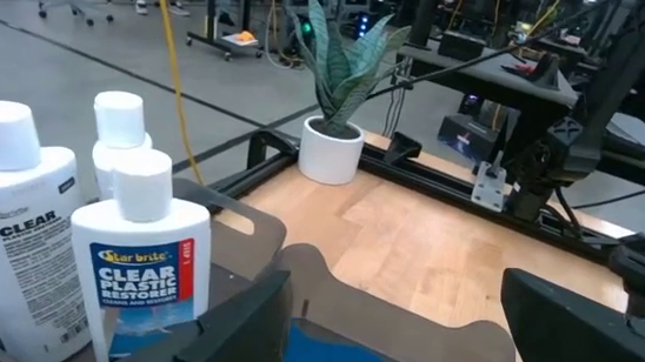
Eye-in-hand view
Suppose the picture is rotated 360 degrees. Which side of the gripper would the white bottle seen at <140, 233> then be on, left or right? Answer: Left
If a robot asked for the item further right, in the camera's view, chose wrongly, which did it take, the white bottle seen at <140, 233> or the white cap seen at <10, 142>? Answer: The white cap
